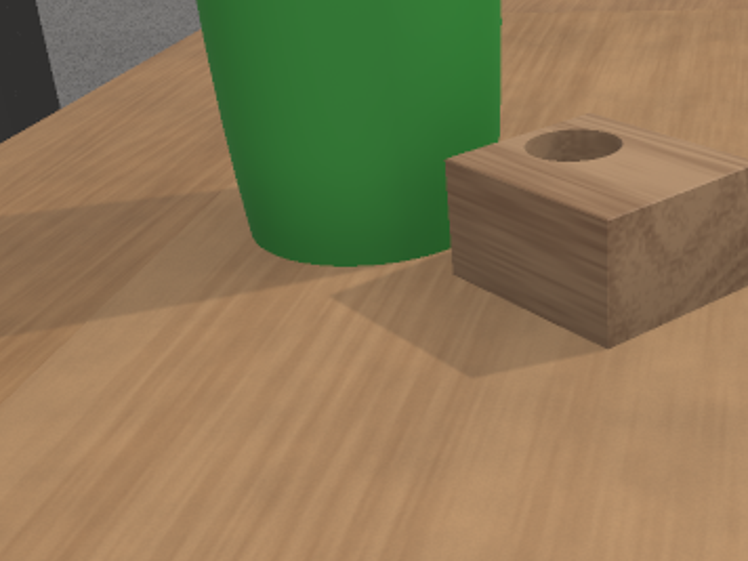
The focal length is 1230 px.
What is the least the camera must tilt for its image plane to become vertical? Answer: 24°
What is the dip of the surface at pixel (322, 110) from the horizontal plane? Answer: 87°
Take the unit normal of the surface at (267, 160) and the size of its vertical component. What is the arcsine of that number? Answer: 5°
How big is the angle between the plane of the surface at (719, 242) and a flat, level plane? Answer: 90°
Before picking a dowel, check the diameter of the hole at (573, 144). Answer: 3 cm
